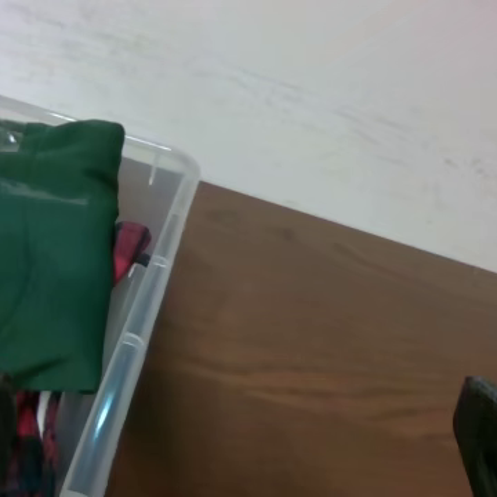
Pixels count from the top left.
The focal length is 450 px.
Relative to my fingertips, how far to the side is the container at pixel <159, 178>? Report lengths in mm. Left by 52 millimeters.
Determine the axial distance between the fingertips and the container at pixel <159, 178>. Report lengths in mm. 227 millimeters.
